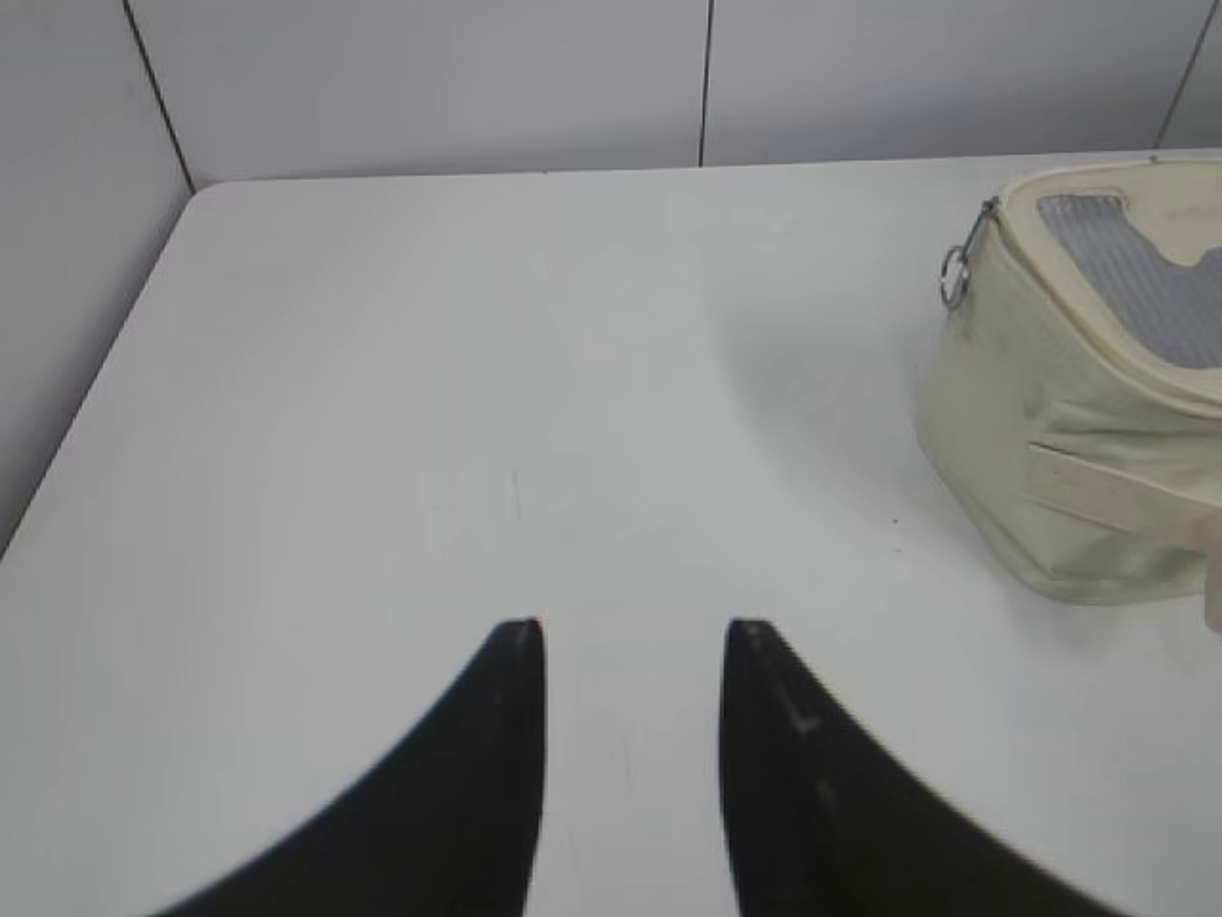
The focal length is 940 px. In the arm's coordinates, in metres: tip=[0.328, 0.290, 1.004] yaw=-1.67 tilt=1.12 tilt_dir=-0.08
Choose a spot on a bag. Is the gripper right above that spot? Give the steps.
Bag: at (1070, 423)
Spot straight below the gripper: below the image
Offset right in the image ≈ 0.177 m
Offset up in the image ≈ 0.211 m
Image right, in the arm's axes = (cos(yaw), sin(yaw)) = (cos(-1.67), sin(-1.67)) = (-0.099, -0.995)
Image up, in the arm's axes = (-sin(yaw), cos(yaw)) = (0.995, -0.099)
Move = offset right · image right + offset up · image up = 0.177 · (-0.099, -0.995) + 0.211 · (0.995, -0.099) = (0.192, -0.197) m
Goal = tip + move = (0.328, 0.290) + (0.192, -0.197) = (0.520, 0.093) m
Length of the move = √(0.192² + (-0.197)²) = 0.275 m
Lined up (within 0.02 m)? 0.275 ≥ 0.02, so no
